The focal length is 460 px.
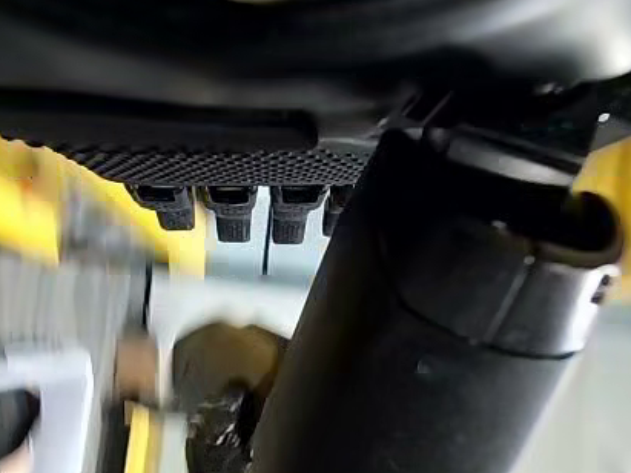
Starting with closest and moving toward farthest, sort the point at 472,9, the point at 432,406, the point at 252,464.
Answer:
the point at 472,9, the point at 432,406, the point at 252,464

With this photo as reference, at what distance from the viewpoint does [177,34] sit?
4.8 centimetres

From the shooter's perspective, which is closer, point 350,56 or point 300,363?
point 350,56

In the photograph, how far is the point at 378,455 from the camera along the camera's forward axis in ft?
0.236

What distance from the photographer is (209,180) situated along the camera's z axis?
99 millimetres

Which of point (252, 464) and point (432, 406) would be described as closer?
point (432, 406)

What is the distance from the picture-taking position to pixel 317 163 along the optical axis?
0.083 metres

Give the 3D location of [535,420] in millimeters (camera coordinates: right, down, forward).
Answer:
(32, 27, 70)

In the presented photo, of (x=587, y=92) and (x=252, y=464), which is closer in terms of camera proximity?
(x=587, y=92)

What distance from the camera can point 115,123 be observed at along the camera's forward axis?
5.9 centimetres

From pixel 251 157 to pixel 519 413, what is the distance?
0.058 meters

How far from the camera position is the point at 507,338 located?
0.063 m

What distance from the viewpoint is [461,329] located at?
0.063m

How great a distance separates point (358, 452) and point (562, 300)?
0.123 feet

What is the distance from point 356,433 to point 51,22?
0.067 meters

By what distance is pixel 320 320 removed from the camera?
7.3 centimetres

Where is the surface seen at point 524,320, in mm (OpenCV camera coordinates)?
(26, 11, 61)

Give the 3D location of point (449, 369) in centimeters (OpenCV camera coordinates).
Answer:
(1.8, 1.9, 6.5)

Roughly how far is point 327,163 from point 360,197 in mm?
20

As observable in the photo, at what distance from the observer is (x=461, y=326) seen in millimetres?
63

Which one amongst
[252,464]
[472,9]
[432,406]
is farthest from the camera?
[252,464]

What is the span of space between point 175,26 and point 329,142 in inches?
1.08

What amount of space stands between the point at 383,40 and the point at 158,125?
2.9 centimetres
